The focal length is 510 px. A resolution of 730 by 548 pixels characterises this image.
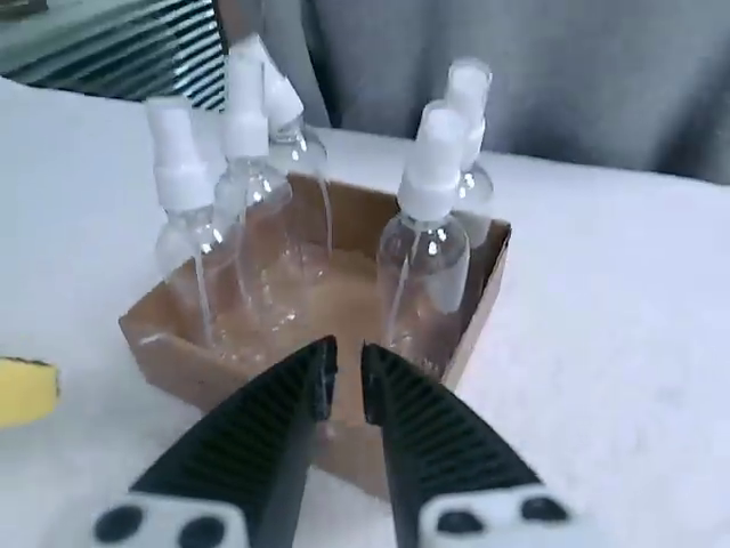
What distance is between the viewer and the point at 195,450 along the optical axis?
0.090m

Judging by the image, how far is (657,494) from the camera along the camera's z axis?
0.723ft

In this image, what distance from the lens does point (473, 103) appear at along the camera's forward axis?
0.197 m

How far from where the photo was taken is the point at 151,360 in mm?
248

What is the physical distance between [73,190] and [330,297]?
10.18 inches

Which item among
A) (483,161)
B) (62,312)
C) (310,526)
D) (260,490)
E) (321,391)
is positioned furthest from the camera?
(483,161)

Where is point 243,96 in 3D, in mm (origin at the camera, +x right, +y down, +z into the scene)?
(-58, -78, 227)

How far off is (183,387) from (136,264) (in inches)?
5.27

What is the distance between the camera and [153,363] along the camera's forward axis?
0.824ft

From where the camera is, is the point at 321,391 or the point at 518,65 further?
the point at 518,65

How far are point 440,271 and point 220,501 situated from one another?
14.4 cm

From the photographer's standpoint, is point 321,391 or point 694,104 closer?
point 321,391

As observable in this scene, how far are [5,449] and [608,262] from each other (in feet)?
1.165

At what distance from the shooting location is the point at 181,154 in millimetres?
195

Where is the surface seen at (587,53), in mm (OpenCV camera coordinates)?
(153, -159, 372)

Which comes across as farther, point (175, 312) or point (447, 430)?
point (175, 312)

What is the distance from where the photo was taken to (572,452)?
23.7 cm

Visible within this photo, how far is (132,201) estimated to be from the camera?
15.95 inches

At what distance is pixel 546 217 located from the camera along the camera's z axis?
0.373 metres

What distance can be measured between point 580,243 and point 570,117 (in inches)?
4.87

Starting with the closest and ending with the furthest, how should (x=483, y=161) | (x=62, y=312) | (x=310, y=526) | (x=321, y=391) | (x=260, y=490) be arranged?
(x=260, y=490), (x=321, y=391), (x=310, y=526), (x=62, y=312), (x=483, y=161)

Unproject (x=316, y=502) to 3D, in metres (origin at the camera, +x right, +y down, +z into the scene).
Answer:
(-0.027, 0.103, 0.233)

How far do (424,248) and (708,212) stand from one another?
261mm
